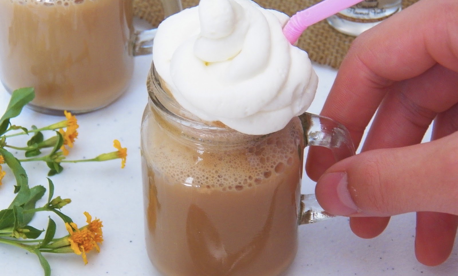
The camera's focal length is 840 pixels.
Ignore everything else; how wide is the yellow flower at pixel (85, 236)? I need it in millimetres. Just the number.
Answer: 14
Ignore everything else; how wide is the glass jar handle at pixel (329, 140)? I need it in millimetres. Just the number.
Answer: 16
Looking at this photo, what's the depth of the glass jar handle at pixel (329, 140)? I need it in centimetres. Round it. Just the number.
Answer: 29
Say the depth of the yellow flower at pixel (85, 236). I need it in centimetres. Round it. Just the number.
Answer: 30
